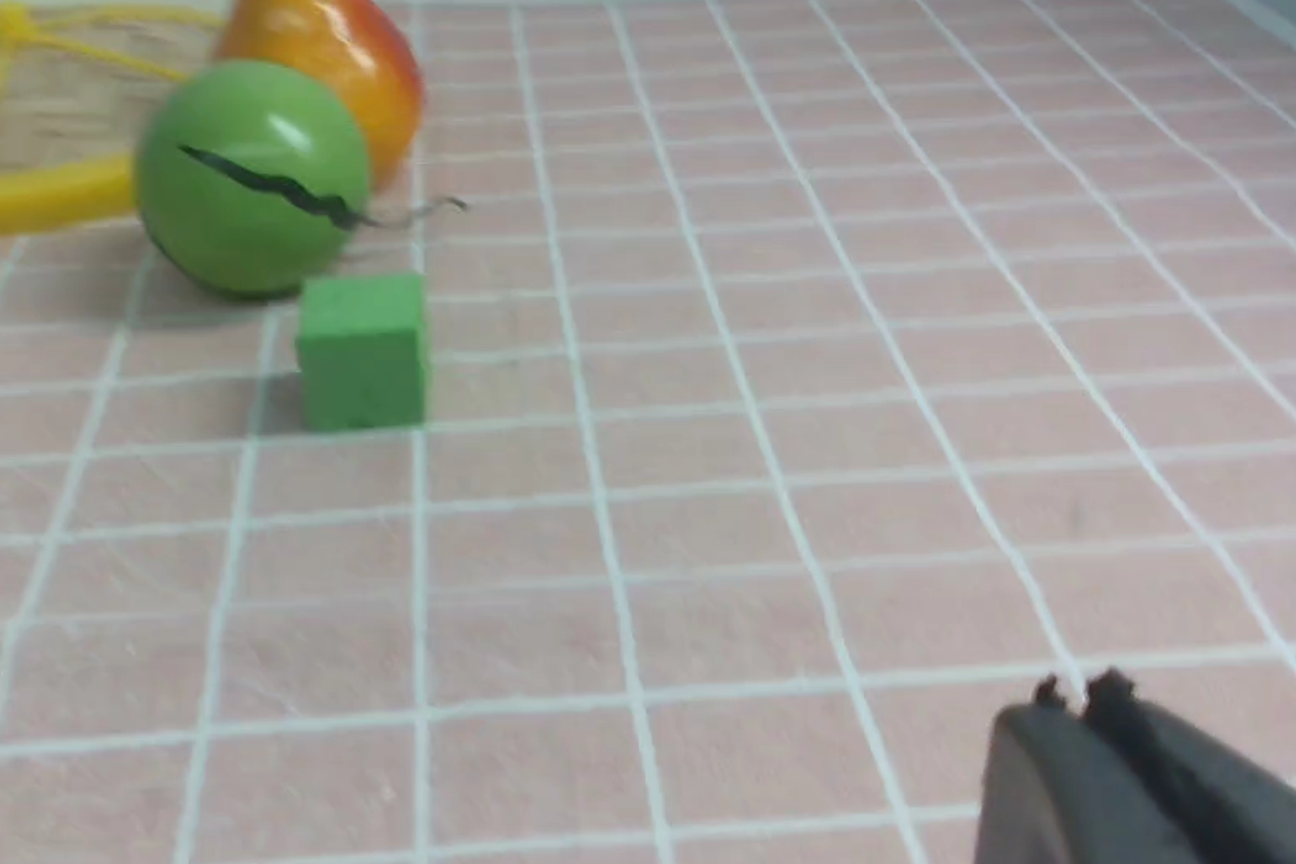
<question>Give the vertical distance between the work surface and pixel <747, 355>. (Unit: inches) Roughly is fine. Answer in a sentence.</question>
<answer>Measured up from the work surface, pixel <747, 355> is at 0in.</answer>
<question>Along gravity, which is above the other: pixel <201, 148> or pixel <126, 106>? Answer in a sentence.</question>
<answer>The one that's higher is pixel <201, 148>.</answer>
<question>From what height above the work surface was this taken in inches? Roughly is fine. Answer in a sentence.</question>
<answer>The lens's height over the work surface is 9in.</answer>
